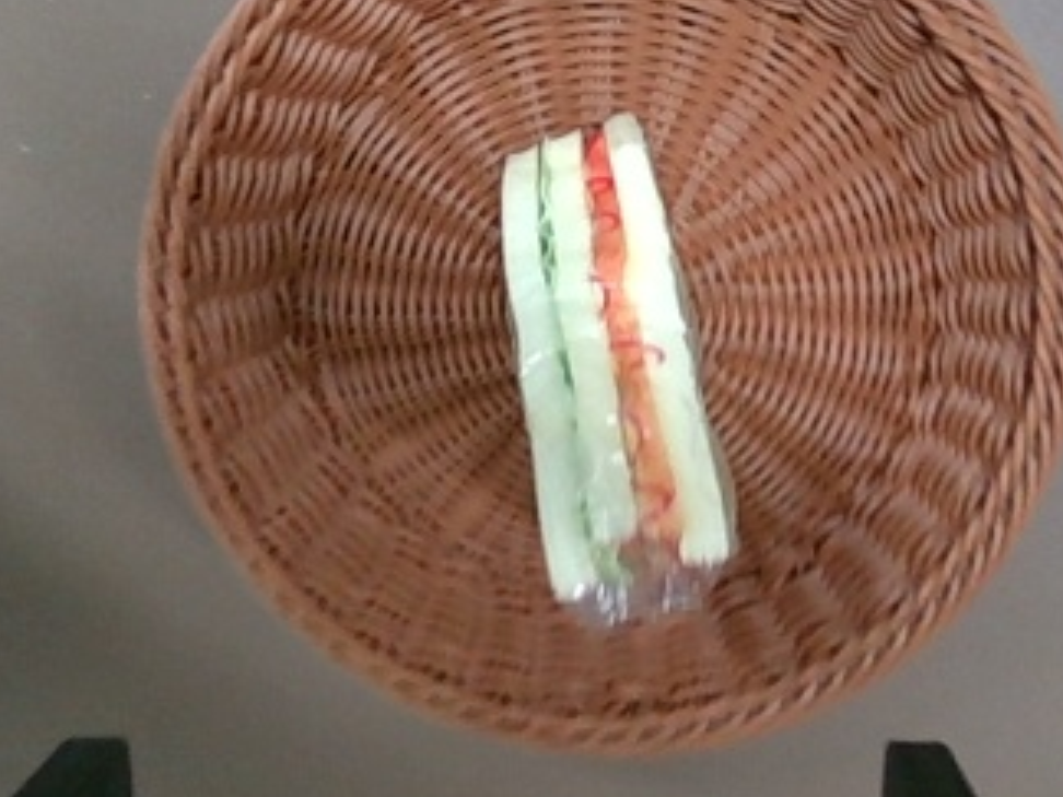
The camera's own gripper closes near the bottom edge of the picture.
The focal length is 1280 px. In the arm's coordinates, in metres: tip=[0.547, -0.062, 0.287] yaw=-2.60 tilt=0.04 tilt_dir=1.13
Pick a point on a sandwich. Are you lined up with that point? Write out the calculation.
Sandwich: pixel (611, 385)
Where the gripper would land: (588, 411)
Gap right in the picture ~ 0.007 m
Gap up in the picture ~ 0.005 m
Picture right, in the arm's axes = (cos(yaw), sin(yaw)) = (cos(-2.60), sin(-2.60)) = (-0.857, -0.516)
Picture up, in the arm's axes = (-sin(yaw), cos(yaw)) = (0.516, -0.857)
Move = gap right * picture right + gap up * picture up = 0.007 * (-0.857, -0.516) + 0.005 * (0.516, -0.857) = (-0.003, -0.008) m
Goal = tip + move = (0.547, -0.062) + (-0.003, -0.008) = (0.544, -0.070) m
Length of the move = sqrt((-0.003)**2 + (-0.008)**2) = 0.009 m
Lined up (within 0.02 m)? 0.009 < 0.02, so yes
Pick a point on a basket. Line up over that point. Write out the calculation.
Basket: pixel (342, 139)
Where the gripper would land: (588, 411)
Gap right in the picture ~ -0.086 m
Gap up in the picture ~ 0.073 m
Picture right, in the arm's axes = (cos(yaw), sin(yaw)) = (cos(-2.60), sin(-2.60)) = (-0.857, -0.516)
Picture up, in the arm's axes = (-sin(yaw), cos(yaw)) = (0.516, -0.857)
Move = gap right * picture right + gap up * picture up = -0.086 * (-0.857, -0.516) + 0.073 * (0.516, -0.857) = (0.111, -0.018) m
Goal = tip + move = (0.547, -0.062) + (0.111, -0.018) = (0.658, -0.080) m
Length of the move = sqrt(0.111**2 + (-0.018)**2) = 0.112 m
Lined up before moving (within 0.02 m)? 0.112 >= 0.02, so no
